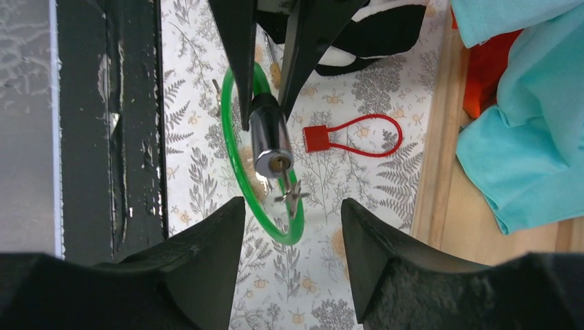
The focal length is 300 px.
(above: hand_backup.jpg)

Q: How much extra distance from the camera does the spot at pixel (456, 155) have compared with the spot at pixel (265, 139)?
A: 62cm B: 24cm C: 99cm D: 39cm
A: B
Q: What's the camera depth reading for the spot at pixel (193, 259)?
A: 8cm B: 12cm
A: A
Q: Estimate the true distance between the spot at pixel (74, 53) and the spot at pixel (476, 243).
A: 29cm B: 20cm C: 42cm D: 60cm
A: D
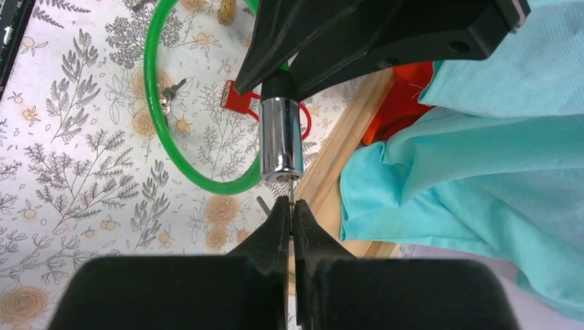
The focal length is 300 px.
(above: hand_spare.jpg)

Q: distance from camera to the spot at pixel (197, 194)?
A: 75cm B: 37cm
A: B
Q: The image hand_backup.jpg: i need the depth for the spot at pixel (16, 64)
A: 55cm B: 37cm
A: B
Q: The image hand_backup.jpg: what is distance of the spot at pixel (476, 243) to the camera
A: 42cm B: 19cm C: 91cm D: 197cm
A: A
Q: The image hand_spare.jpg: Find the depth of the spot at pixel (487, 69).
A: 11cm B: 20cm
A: B
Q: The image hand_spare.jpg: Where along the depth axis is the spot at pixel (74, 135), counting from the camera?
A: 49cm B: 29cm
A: B
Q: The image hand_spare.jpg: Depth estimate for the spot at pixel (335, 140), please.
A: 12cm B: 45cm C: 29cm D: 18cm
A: B
